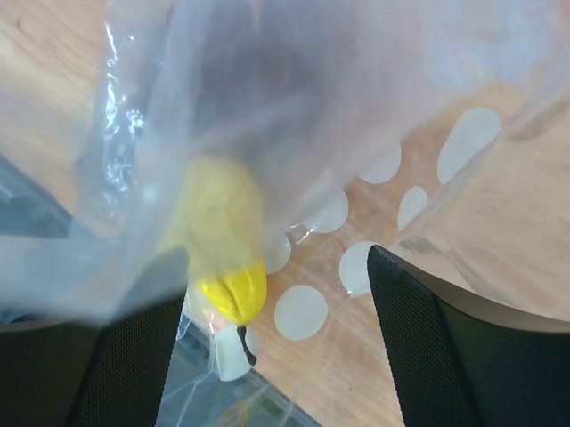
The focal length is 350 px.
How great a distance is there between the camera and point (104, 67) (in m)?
0.240

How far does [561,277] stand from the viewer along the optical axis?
0.171m

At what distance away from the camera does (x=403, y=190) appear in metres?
0.192

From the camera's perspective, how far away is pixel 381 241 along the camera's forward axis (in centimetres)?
19.2

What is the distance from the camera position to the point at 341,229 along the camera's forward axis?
0.197m

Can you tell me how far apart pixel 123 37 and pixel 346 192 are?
0.186m

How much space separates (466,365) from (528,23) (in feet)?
0.652

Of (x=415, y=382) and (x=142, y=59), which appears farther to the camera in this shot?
(x=142, y=59)

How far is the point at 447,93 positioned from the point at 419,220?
0.073 meters

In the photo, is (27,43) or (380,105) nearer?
(380,105)

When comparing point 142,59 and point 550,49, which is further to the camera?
point 142,59

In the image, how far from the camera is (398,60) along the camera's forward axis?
0.195m

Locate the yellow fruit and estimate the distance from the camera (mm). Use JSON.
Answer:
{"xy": [227, 253], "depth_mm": 190}

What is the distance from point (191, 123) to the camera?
0.212 m

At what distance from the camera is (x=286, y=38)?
0.667ft

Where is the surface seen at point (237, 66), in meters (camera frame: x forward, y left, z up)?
(0.208, 0.027, 0.089)

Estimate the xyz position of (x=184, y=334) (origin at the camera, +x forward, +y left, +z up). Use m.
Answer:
(0.213, 0.060, -0.076)

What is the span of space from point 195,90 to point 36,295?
17.9 centimetres
